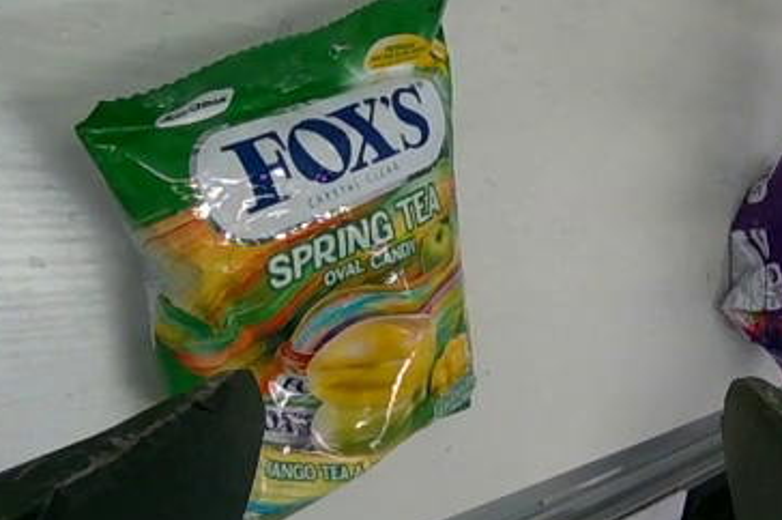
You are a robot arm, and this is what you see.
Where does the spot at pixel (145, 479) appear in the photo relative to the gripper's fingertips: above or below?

below

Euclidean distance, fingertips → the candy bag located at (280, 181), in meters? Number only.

0.116

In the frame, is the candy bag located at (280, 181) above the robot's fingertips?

yes

